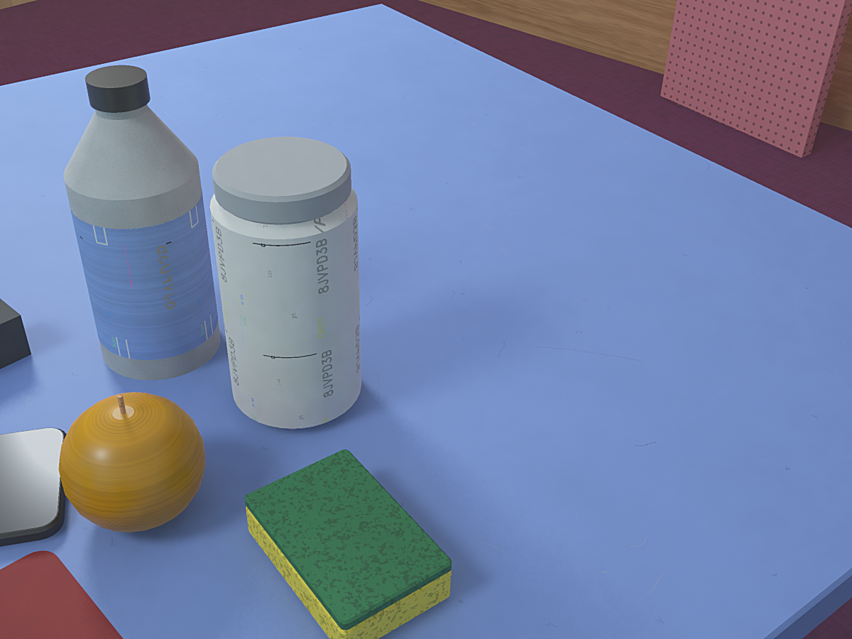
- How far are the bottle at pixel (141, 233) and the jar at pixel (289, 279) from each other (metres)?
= 0.094
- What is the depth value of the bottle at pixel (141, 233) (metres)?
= 0.504
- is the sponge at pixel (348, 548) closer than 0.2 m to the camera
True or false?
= false
